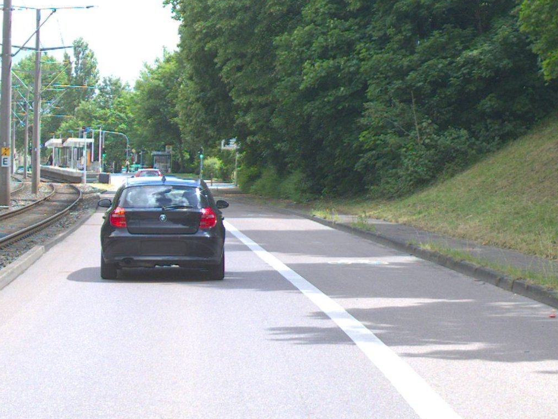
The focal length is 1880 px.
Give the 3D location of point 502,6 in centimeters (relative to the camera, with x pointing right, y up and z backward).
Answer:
(727, 653, -6118)

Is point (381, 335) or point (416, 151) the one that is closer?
point (381, 335)

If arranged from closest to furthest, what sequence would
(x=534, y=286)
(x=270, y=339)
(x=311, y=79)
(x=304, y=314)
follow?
(x=270, y=339) → (x=304, y=314) → (x=534, y=286) → (x=311, y=79)

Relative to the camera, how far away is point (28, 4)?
69.7 metres

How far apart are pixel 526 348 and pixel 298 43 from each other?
50.1 m

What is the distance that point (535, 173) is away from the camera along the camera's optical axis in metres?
47.7

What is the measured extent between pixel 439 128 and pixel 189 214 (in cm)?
3501

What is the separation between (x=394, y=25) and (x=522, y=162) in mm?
12224

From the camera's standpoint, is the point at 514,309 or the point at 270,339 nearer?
the point at 270,339

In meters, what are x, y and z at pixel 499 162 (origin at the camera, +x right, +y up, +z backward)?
(6.60, 1.40, -56.40)

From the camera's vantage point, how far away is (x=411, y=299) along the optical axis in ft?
73.6

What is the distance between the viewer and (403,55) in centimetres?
6037

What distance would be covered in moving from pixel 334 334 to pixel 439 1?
4394 cm

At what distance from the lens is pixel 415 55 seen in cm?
6026

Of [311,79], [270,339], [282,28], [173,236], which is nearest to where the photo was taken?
[270,339]

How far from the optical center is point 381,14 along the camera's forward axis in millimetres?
64556

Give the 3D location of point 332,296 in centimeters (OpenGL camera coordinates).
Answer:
(65, -105, -2288)

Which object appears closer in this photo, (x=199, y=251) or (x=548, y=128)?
(x=199, y=251)

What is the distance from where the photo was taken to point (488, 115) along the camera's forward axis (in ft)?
194

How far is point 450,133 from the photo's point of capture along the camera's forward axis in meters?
59.0

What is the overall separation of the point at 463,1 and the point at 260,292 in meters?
37.5

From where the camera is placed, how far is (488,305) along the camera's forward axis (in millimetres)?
21412

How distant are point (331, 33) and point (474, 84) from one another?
8.36 m
